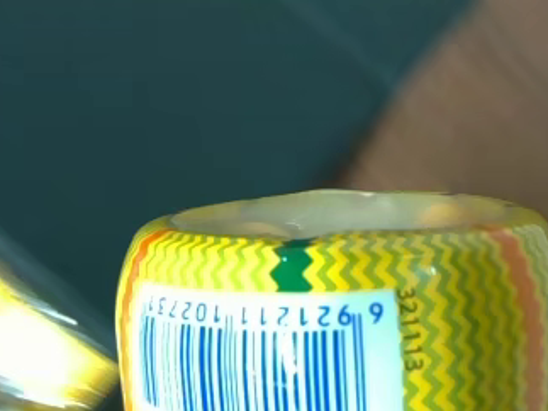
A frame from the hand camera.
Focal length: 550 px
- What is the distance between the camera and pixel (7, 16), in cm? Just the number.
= 21.9
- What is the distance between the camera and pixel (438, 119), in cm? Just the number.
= 27.1
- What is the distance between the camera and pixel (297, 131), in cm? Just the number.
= 24.5
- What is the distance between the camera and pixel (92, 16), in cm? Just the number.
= 23.0
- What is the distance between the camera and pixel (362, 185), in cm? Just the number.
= 26.1
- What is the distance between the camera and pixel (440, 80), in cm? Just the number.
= 27.5
